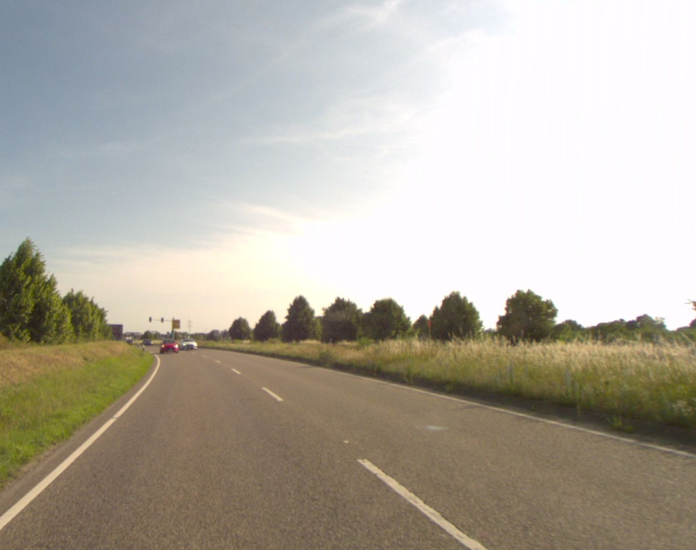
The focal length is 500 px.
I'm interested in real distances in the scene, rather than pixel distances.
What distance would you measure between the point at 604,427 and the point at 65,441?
27.4ft

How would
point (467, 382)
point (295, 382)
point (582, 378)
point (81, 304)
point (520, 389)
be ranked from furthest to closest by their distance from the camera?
point (81, 304), point (295, 382), point (467, 382), point (520, 389), point (582, 378)

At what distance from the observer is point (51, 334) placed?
21547 mm

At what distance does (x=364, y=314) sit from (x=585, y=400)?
60920 mm

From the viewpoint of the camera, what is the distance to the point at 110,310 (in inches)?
2395

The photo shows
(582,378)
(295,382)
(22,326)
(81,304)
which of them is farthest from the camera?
(81,304)

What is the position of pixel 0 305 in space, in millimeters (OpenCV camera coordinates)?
(-16697, 1204, 20612)

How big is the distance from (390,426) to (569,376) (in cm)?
422

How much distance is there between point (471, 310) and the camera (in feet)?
176

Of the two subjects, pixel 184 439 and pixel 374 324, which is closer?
pixel 184 439

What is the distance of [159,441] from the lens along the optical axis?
7241mm

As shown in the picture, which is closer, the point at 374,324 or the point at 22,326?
the point at 22,326

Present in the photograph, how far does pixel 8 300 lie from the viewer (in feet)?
69.9

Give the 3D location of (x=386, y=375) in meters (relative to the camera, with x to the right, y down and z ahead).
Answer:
(1.09, 3.37, 17.27)

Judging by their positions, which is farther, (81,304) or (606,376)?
(81,304)

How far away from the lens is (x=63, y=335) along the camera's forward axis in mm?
22974

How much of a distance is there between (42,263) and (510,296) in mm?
36071

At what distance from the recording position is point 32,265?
22831 mm

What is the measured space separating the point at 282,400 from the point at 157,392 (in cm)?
456

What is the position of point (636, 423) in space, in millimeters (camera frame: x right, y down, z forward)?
(4007, 2237, 8501)

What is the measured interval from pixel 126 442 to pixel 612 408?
304 inches

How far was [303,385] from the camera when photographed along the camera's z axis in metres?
16.1

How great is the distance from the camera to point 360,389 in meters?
14.7
